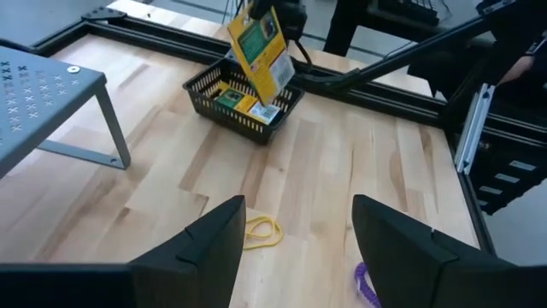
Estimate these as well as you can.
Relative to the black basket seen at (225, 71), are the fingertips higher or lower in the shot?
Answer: The fingertips are lower in the shot.
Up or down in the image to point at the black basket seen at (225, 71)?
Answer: Should be up.
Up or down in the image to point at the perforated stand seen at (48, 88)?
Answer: Should be up.
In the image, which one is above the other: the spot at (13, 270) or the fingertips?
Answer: The fingertips appear above the spot at (13, 270) in the image.
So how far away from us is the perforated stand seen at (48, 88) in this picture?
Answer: Maybe 0.233 metres.
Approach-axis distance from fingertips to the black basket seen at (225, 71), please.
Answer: Something like 0.394 metres.
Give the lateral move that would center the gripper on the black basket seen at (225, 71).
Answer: Looks like 0.098 metres left.
